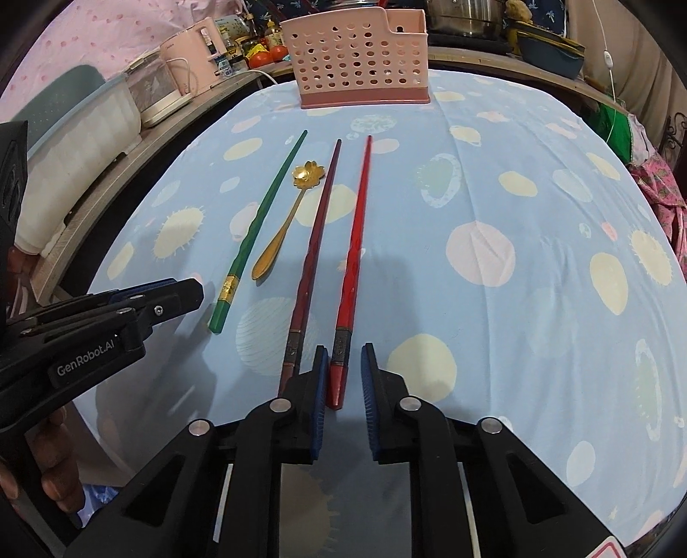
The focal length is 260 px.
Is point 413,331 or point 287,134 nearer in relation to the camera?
point 413,331

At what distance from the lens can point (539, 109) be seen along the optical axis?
0.259 meters

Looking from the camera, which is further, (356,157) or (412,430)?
(356,157)

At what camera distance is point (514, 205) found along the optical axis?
0.159m

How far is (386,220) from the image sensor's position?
0.555 ft

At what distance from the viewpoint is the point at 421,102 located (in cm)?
27.9

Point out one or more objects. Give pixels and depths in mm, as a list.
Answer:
- red chopstick (353, 266): 153 mm

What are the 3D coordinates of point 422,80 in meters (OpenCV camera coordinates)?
(0.100, -0.272, 0.257)

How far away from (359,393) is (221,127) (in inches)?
17.57

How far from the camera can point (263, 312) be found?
0.149 metres

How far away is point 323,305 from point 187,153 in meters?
0.363

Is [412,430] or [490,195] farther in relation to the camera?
[490,195]

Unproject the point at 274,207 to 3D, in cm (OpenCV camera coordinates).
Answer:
(-5.6, -6.4, 19.8)

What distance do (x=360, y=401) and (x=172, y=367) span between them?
12.0cm

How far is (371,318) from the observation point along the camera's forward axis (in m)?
0.136

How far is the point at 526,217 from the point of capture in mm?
152

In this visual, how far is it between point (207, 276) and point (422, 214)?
0.512 ft

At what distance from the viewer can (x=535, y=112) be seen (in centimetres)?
25.0
